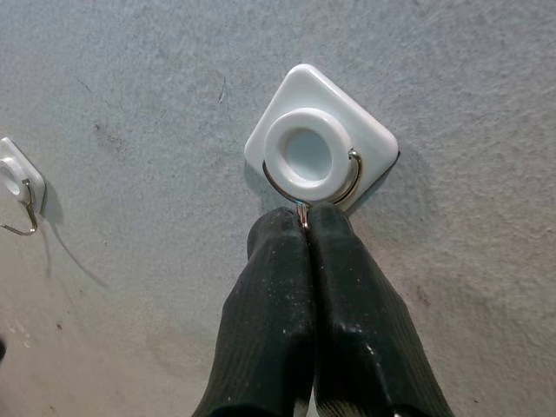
estimated depth of the spot at pixel x=261, y=129 (inches): 5
distance from camera to the spot at pixel x=148, y=376 (inches): 10
the spot at pixel x=420, y=125/the spot at pixel x=459, y=380 closer to camera: spot at pixel x=420, y=125
